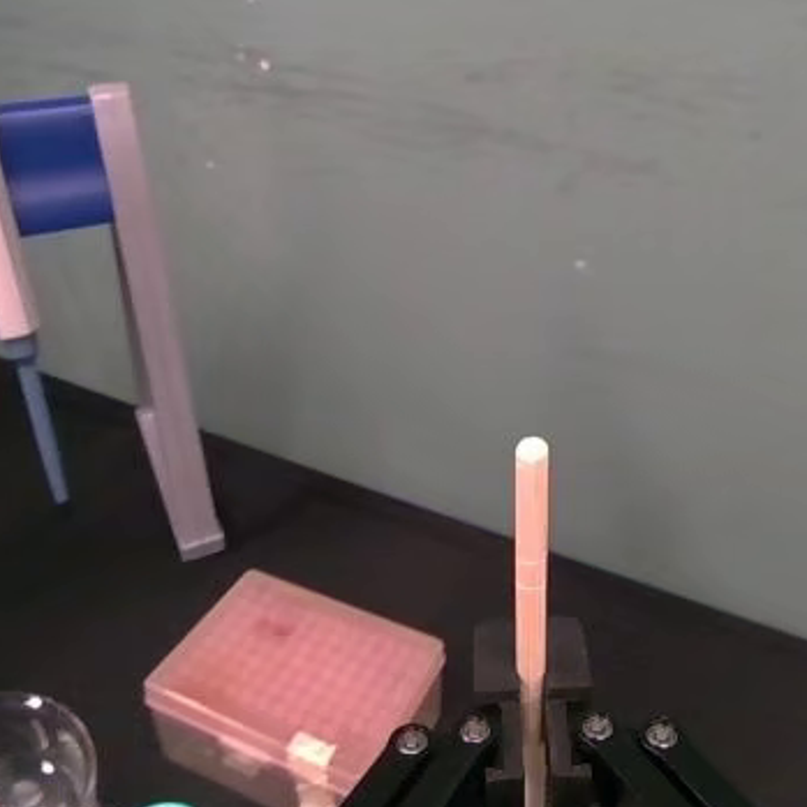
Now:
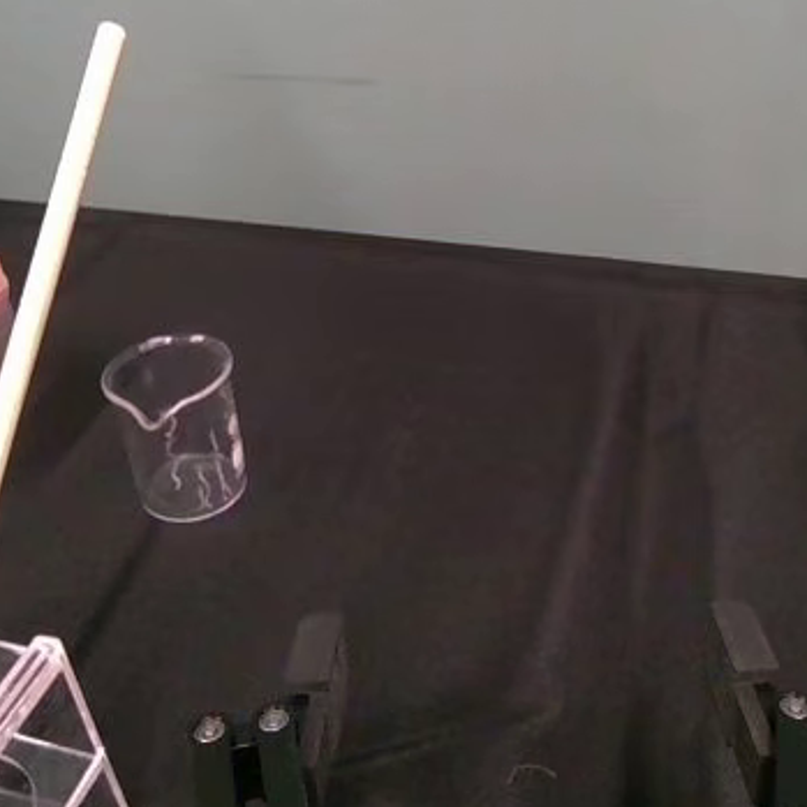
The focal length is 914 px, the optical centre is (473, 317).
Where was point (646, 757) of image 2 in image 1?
out of view
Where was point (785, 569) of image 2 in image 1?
out of view
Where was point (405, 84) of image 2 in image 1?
[721, 387]
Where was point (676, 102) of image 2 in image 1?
out of view
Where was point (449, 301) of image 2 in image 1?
[771, 704]
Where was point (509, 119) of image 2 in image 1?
out of view
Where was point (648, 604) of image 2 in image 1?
out of view
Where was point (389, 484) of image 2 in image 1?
out of view
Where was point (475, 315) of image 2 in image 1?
[793, 726]
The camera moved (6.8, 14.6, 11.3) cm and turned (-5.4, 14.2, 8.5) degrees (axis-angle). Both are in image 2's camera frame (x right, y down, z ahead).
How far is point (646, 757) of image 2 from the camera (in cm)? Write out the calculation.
Same point in image 1: out of view, so can't triangulate
Estimated depth ~ 23.1 cm
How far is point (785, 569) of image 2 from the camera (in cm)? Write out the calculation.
Same point in image 1: out of view, so can't triangulate
Estimated depth ~ 28.1 cm
